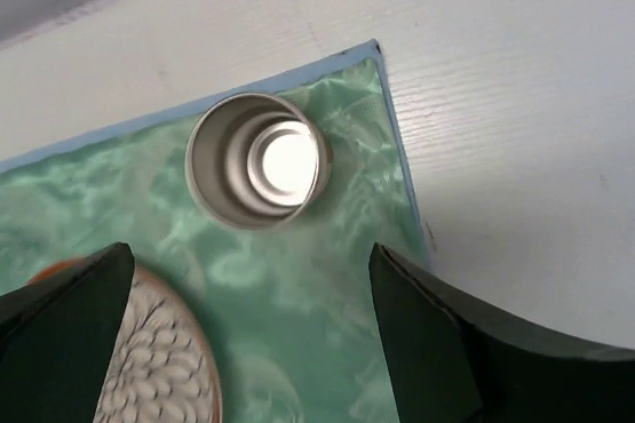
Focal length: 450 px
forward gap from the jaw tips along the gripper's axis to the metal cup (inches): 6.0
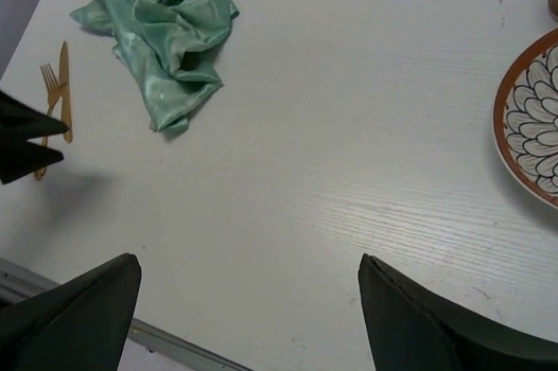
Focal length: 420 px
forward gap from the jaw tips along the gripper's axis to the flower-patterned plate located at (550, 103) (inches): 9.9
